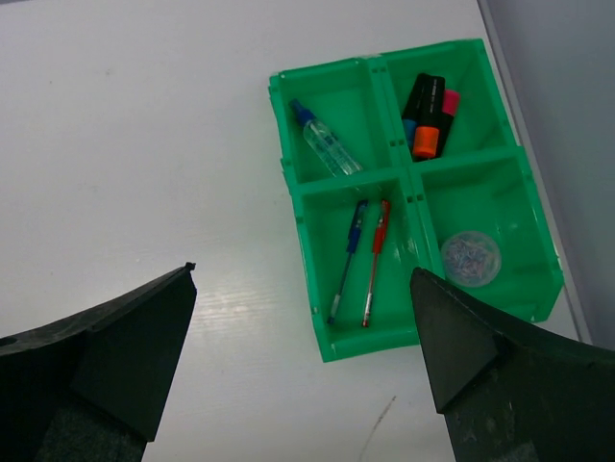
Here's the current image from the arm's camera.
Is pixel x=173, y=28 nearer the camera than pixel x=292, y=347, or is it the reverse?
Answer: Pixel x=292, y=347.
Need depth of pixel x=478, y=440 from the camera.
Answer: Approx. 8.8 centimeters.
Can you estimate how far pixel x=292, y=347 is from pixel x=30, y=56?
Answer: Approx. 54.7 centimeters.
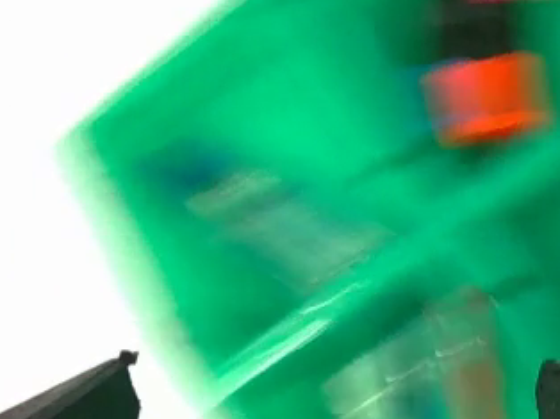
Is pixel x=243, y=179 nearer the camera than pixel x=471, y=382, or is it the reverse?
Answer: Pixel x=471, y=382.
Need depth of pixel x=304, y=336 from the camera.
Answer: Approx. 27.1 centimeters.
Can you estimate how far pixel x=384, y=191 is from pixel x=304, y=336?
Answer: Approx. 11.0 centimeters.
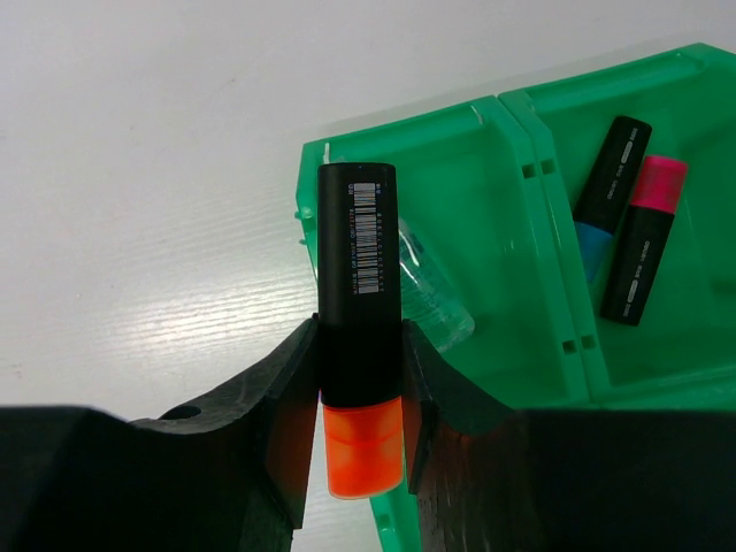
Need depth of pixel x=191, y=362 from the camera.
Answer: Approx. 31.6 centimeters.
Can you estimate how far pixel x=25, y=344 is from pixel x=466, y=217?
Answer: Approx. 32.9 centimeters.
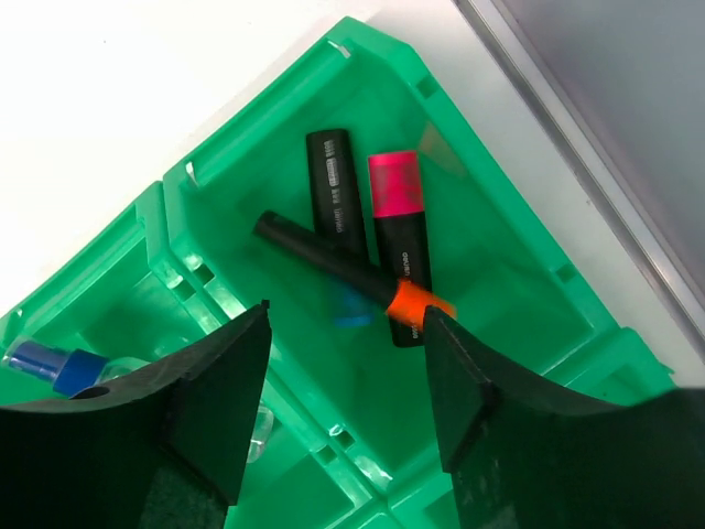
Need depth of pixel x=522, y=371 from the camera.
Answer: Approx. 9.1 centimeters.
Can you estimate how far pixel x=499, y=306 is from pixel x=251, y=192?
Answer: Approx. 15.2 centimeters.
